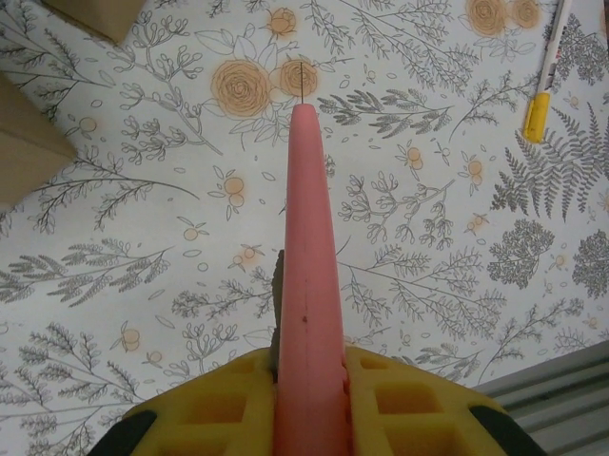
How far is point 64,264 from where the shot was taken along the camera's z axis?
221mm

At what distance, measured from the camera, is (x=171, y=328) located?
239 mm

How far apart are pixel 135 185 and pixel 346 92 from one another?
15.9cm

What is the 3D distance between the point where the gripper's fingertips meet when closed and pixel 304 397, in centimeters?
2.9

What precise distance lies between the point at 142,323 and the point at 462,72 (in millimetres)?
303

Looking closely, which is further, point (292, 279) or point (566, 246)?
point (566, 246)

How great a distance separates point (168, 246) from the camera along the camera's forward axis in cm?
23.8

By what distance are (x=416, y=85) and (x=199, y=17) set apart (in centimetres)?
16.4

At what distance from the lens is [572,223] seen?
13.16 inches

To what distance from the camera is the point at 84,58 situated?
0.728ft

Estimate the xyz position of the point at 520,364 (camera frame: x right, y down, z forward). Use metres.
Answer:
(0.187, 0.119, 0.321)

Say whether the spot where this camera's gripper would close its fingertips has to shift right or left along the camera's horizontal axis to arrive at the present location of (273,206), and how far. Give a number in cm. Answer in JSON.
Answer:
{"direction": "left", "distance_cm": 2.4}

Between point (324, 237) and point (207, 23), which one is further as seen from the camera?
point (207, 23)

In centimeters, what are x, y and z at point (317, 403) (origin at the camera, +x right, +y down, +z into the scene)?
(0.2, 3.1, 6.4)

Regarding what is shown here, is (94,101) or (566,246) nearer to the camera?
(94,101)

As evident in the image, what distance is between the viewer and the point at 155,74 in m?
0.234

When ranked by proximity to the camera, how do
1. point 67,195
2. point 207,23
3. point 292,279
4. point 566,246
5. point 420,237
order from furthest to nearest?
point 566,246, point 420,237, point 207,23, point 67,195, point 292,279

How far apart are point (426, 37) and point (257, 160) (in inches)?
6.60

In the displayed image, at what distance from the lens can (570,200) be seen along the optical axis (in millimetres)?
333

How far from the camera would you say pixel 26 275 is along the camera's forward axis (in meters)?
0.216

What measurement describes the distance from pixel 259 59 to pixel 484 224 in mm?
219

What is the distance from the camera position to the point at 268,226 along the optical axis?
0.840 ft

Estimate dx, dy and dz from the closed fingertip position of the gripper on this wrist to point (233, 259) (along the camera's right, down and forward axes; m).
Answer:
(-0.051, -0.014, 0.156)

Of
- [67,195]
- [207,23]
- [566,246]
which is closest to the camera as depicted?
[67,195]

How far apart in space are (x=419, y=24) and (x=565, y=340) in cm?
30.5

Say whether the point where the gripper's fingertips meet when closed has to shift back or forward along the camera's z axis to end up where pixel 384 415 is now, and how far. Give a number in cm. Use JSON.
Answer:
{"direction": "back", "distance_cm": 3.1}

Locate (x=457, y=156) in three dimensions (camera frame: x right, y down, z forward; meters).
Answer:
(0.121, -0.058, 0.298)
